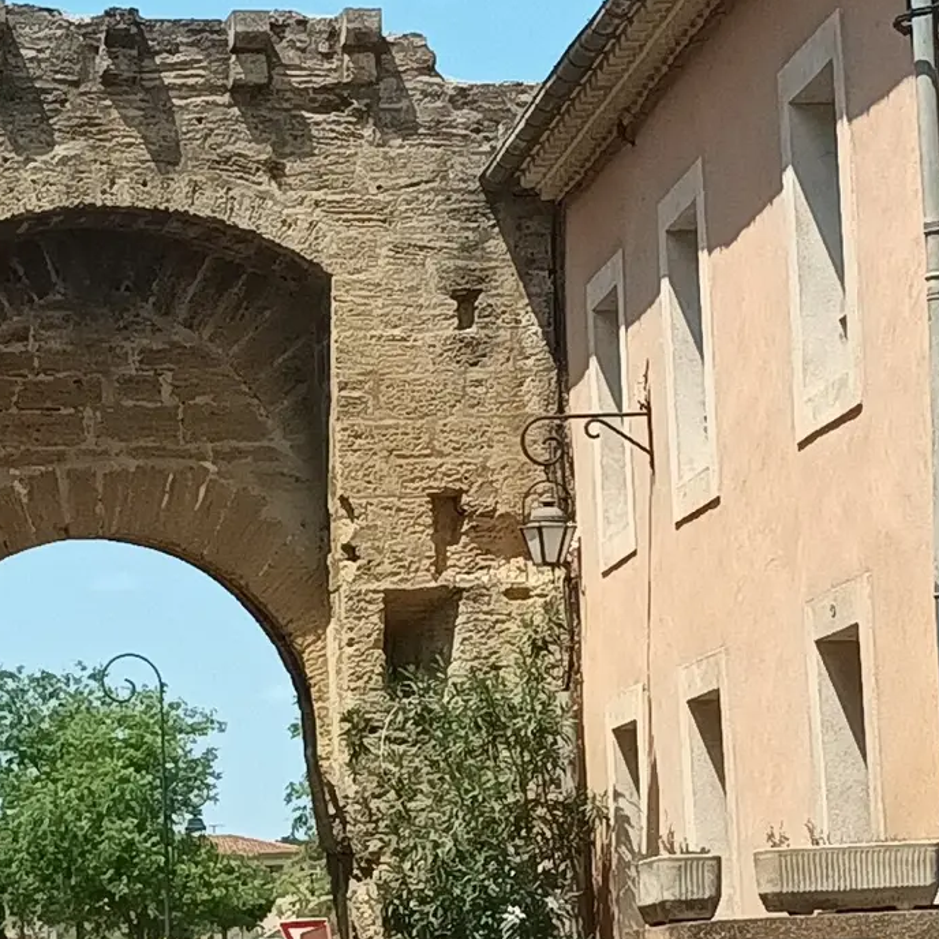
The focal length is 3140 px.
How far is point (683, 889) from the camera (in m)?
12.766
